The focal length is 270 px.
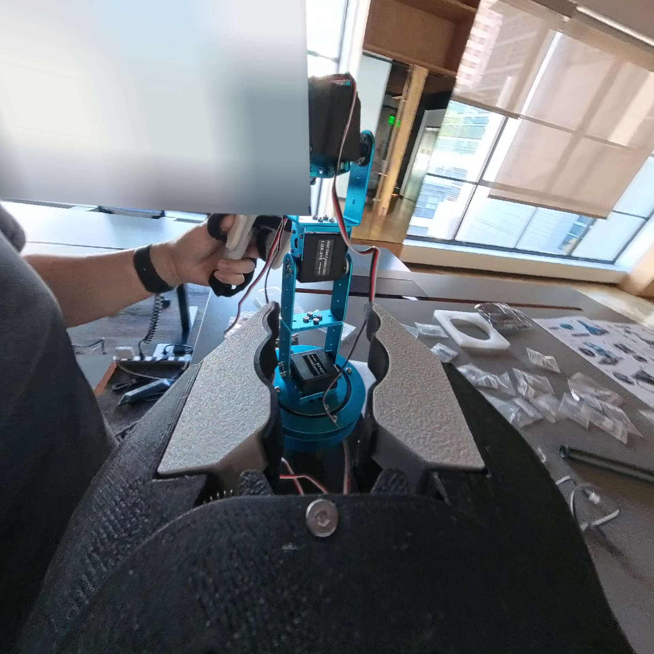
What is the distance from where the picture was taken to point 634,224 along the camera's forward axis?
4.747 m

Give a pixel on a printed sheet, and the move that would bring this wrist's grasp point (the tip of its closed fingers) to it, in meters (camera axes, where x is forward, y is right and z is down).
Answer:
(608,343), offset (0.509, 0.682, 0.053)

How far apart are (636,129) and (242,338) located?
5.933 meters

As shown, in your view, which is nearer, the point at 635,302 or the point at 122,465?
the point at 122,465

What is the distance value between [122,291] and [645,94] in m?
5.813

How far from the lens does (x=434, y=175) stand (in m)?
3.610

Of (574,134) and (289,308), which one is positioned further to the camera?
(574,134)

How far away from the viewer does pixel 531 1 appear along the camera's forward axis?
2.611m

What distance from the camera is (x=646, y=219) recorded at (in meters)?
4.715

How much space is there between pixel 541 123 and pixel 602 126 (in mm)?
916

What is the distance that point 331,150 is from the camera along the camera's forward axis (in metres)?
0.178

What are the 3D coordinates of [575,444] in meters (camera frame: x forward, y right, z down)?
(0.393, 0.355, 0.167)

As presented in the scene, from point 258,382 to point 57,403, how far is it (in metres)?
0.249

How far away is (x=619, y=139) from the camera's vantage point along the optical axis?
3.611 metres

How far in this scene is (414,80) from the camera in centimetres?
248.3

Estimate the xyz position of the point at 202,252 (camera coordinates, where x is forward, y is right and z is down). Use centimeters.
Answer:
(32.6, -14.8, -8.9)

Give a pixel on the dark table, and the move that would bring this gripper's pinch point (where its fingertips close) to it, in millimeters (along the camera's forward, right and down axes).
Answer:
(407,300), offset (523, 199, -51)

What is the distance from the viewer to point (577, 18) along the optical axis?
276.4 cm

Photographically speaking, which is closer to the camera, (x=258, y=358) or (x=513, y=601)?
(x=513, y=601)

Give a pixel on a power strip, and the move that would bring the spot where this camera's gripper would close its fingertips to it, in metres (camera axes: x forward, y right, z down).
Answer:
(151, 358), offset (1.492, -1.049, 0.204)
